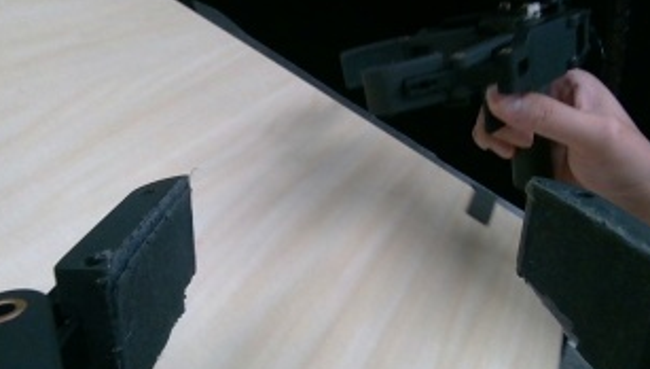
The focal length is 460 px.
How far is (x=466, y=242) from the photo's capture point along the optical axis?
35.1 cm

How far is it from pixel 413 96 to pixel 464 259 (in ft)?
0.511

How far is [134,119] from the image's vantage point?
1.057 ft

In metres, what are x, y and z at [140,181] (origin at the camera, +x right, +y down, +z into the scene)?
(-0.115, -0.002, 0.284)

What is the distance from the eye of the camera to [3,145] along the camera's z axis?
26.8 cm

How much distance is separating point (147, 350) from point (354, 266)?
22.6cm

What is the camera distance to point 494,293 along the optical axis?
32.2cm

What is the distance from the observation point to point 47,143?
0.920ft

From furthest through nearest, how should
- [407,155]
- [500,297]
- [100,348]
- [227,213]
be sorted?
[407,155]
[500,297]
[227,213]
[100,348]

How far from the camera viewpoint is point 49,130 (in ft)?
0.945

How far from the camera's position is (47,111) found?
0.299 m

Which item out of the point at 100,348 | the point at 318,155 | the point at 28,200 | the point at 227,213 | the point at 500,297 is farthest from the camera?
the point at 318,155

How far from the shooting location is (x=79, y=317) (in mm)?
65

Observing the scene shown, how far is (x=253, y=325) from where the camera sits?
242 millimetres

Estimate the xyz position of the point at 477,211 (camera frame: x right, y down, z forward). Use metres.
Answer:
(0.127, 0.022, 0.384)

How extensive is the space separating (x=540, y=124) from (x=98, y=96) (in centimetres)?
29.1

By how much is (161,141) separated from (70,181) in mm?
68

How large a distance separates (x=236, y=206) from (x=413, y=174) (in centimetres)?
16.4

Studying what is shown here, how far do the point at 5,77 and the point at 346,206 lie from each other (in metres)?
0.252

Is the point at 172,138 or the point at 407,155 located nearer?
the point at 172,138

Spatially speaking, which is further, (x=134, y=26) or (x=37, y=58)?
(x=134, y=26)

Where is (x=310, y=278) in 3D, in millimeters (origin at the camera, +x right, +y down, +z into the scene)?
(-9, 56, 276)

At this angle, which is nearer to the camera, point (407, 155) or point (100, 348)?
point (100, 348)
